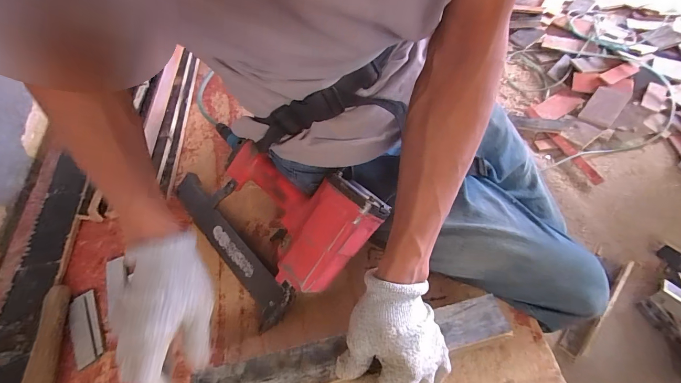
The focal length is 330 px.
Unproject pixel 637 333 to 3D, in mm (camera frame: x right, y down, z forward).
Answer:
(925, 443, 1039)

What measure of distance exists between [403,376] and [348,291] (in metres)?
0.172

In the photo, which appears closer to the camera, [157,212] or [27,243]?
[157,212]

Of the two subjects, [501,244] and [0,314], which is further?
[0,314]

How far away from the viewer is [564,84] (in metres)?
1.710

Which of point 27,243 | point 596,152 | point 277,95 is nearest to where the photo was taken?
point 277,95

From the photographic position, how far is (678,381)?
93.9 centimetres

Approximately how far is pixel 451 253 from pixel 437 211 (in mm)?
139

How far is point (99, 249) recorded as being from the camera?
0.553 meters

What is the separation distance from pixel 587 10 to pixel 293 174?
2.485m

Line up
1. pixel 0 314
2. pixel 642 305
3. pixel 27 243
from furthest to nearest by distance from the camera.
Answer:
pixel 642 305
pixel 27 243
pixel 0 314

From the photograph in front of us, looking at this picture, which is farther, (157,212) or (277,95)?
(277,95)

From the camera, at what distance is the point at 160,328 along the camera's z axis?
0.305 metres

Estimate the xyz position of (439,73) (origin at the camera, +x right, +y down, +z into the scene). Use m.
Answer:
(0.095, -0.113, 0.317)

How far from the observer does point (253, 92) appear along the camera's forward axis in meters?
0.385

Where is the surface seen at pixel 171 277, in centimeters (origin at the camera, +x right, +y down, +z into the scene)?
(-16.1, 8.2, 31.7)

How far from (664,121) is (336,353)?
190.9 cm

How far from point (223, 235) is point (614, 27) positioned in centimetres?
250.2

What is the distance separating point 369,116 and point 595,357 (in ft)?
3.771

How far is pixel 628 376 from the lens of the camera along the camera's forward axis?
98.8 cm

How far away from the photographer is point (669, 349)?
3.224 feet

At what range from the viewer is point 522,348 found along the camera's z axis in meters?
0.445

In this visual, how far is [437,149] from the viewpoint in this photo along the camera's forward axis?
32.5 centimetres
